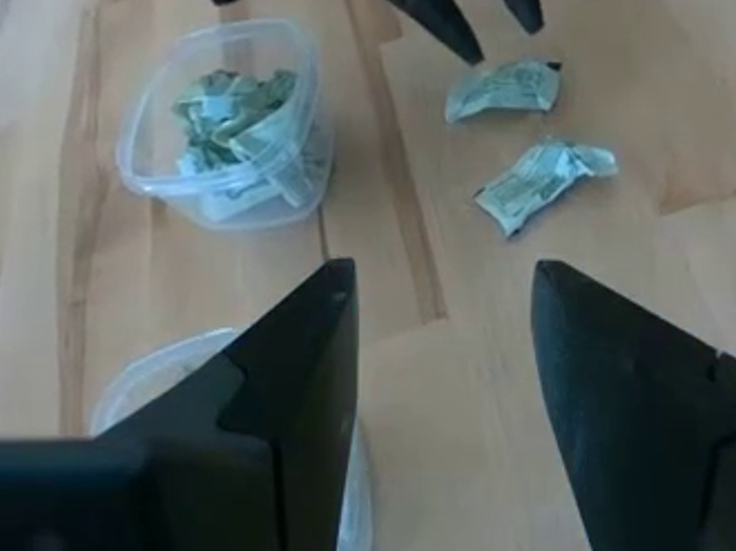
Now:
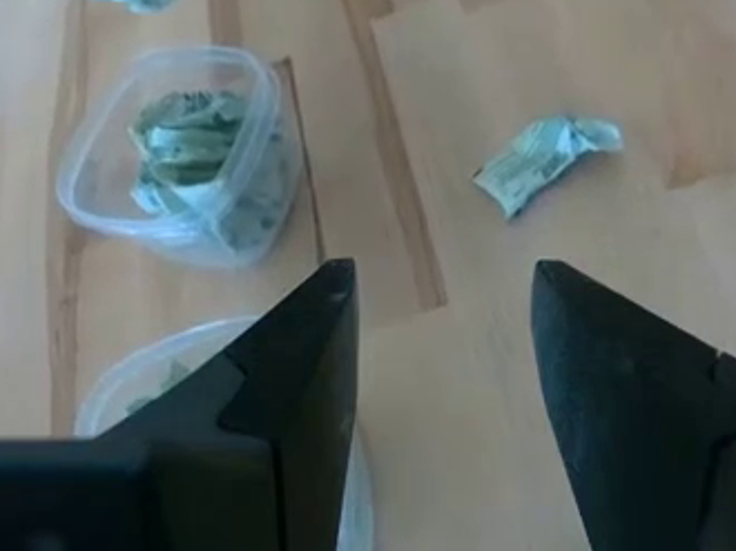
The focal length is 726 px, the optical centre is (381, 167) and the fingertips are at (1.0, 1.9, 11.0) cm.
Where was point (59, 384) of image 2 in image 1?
[68, 386]
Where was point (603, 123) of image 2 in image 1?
[599, 150]
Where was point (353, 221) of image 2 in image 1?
[360, 237]
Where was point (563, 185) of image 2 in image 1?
[560, 207]
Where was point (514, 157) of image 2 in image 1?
[513, 179]
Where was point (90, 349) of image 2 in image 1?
[99, 351]
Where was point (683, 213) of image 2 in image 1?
[673, 237]
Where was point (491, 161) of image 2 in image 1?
[492, 182]
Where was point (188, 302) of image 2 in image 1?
[197, 307]
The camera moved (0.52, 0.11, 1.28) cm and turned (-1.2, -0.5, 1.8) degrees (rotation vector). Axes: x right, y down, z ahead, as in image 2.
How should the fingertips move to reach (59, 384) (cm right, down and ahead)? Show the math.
Match in image 1: (68, 386)
Lens distortion: small
With the camera's turn undone = (68, 386) rotated by (1.2, 0.5, -1.8) degrees = (84, 378)
Disparity in x = 84 - 59 = 25 px
Pixels from centre = 84 - 381 = -297 px
Depth = (focal length * move right - pixels from centre * move ahead) / disparity = (726 * 0.52 - (-297) * 1.28) / 25 = (377.52 - (-380.16)) / 25 = 757.68 / 25 = 30.3 cm
Right of the camera ≈ -13.6 cm
Down from the camera ≈ 9.1 cm
From the fingertips = (right, down, depth) - fingertips = (-13.6, 9.1, 30.3) - (1.0, 1.9, 11.0) = (-14.6, 7.2, 19.3) cm
Between the fingers? no
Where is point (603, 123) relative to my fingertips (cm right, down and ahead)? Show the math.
Match in image 1: (599, 150)
Lens distortion: small
With the camera's turn undone = (599, 150) rotated by (1.2, 0.5, -1.8) degrees = (605, 128)
Disparity in y = 128 - 123 = 5 px, too small to triangulate
Estimated depth ≈ 26.1 cm
Right of the camera = (x - centre x) * depth / focal length = (603 - 381) * 26.1 / 726 = 8.0 cm
Down from the camera = (y - centre y) * depth / focal length = (123 - 167) * 26.1 / 726 = -1.6 cm
From the fingertips = (right, down, depth) - fingertips = (8.0, -1.6, 26.1) - (1.0, 1.9, 11.0) = (7.0, -3.5, 15.1) cm
Between the fingers? no
